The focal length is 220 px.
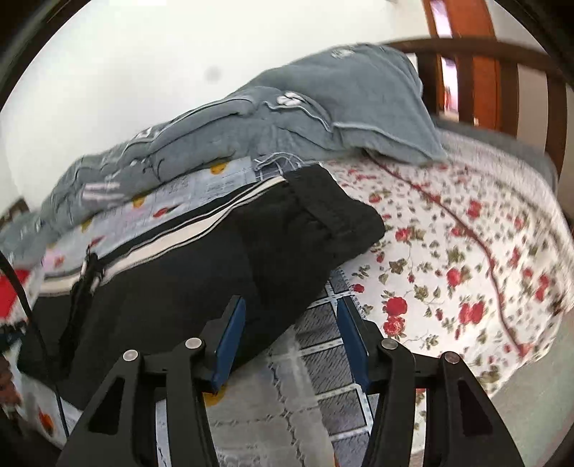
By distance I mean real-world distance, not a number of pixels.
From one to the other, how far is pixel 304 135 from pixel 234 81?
443 mm

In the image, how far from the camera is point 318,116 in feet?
1.408

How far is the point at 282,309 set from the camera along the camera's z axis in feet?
0.506

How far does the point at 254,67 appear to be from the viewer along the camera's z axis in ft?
1.942

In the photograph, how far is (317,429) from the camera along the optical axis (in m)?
0.111

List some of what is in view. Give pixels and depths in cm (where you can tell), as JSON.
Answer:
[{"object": "rose-print sheet", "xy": [466, 234], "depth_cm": 19.4}, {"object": "pants", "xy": [201, 266]}]

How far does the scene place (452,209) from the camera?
0.228 meters

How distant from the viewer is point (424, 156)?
33.4 cm

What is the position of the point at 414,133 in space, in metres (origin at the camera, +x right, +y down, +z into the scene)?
(0.231, -0.208, 0.328)

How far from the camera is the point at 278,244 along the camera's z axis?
19.1 cm

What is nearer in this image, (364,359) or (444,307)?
(364,359)

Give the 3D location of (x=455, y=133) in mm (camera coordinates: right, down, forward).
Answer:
(352, -240, 333)

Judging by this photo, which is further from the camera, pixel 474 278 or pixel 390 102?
pixel 390 102

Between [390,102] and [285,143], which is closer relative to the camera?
[390,102]

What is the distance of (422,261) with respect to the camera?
7.26 inches

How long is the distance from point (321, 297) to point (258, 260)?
0.062 meters

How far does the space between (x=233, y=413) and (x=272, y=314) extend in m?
0.085

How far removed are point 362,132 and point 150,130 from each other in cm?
56.6
